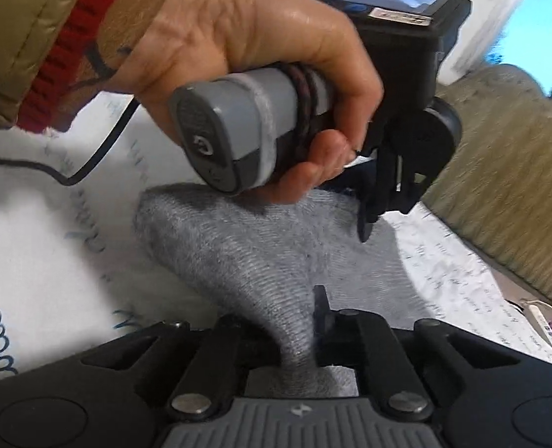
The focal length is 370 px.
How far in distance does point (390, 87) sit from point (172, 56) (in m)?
0.12

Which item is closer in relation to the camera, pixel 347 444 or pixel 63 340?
pixel 347 444

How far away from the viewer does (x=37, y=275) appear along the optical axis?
141 mm

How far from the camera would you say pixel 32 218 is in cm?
16.2

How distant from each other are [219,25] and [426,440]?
133 millimetres

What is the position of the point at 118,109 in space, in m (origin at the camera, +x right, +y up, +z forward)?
(-0.143, 0.100, 0.300)

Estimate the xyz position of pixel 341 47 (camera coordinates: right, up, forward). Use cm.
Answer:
(2.6, 7.3, 13.9)

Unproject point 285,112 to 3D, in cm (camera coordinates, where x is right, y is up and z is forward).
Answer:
(0.3, 4.2, 13.5)

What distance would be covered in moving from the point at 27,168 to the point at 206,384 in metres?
0.19

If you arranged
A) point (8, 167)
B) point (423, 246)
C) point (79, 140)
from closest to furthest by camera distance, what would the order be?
point (8, 167) → point (79, 140) → point (423, 246)

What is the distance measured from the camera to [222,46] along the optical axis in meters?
0.12

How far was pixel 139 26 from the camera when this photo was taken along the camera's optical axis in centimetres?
9.8

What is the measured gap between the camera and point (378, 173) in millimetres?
243

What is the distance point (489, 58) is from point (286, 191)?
43.58 inches

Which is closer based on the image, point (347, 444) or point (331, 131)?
point (347, 444)

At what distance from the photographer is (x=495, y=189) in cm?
103.8

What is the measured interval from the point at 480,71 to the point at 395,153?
91.2 cm

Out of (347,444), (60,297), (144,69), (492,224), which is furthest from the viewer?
(492,224)

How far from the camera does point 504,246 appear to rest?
1.16 metres

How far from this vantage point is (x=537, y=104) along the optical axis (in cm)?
90.3

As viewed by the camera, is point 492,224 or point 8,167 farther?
point 492,224

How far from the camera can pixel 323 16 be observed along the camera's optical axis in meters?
0.13

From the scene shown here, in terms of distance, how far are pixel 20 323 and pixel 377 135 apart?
21.7cm
